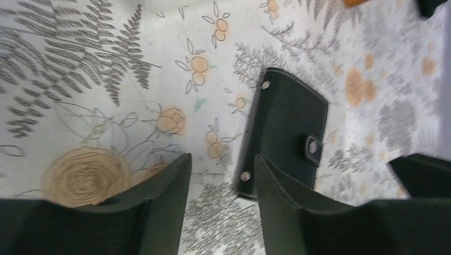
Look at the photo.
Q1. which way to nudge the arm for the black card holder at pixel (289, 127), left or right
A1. Right.

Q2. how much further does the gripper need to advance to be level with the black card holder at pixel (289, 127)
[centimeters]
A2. 3.9 centimetres.

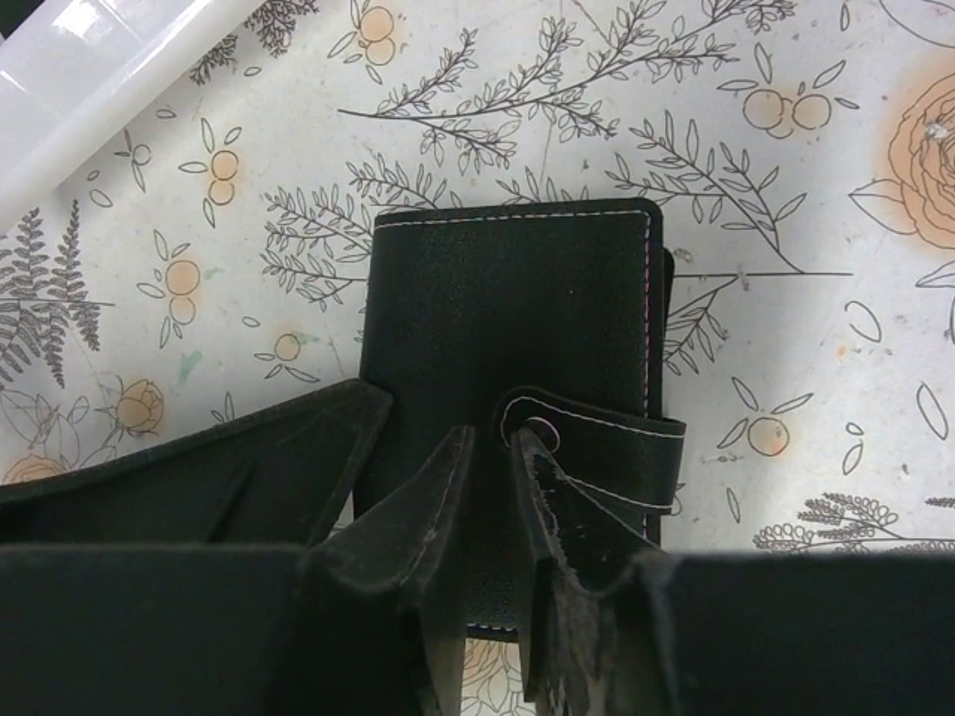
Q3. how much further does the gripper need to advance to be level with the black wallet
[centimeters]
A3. 3.4 centimetres.

